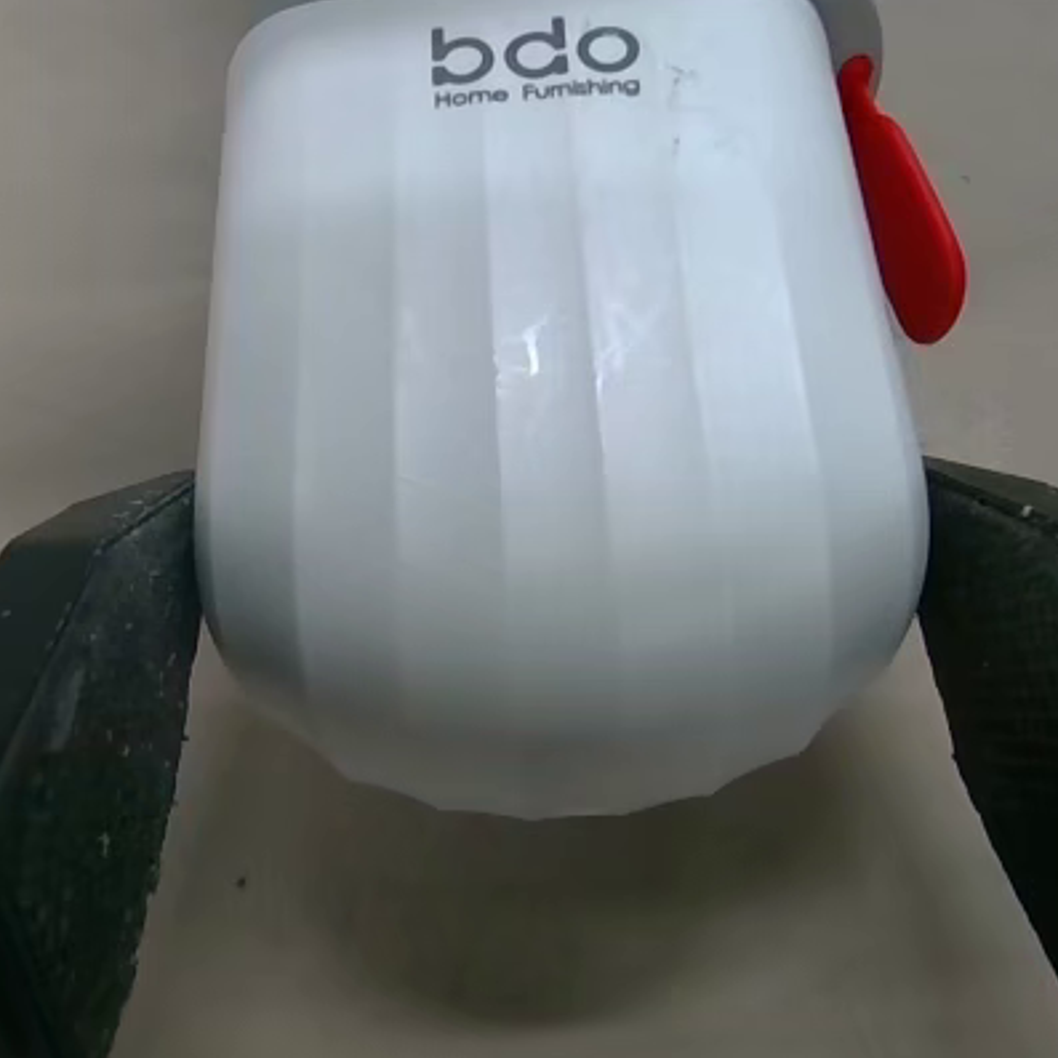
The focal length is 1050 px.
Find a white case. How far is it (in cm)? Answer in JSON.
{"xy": [563, 505], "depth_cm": 7.5}
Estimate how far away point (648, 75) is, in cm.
9.2
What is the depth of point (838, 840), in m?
0.094
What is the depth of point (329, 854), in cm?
9.8
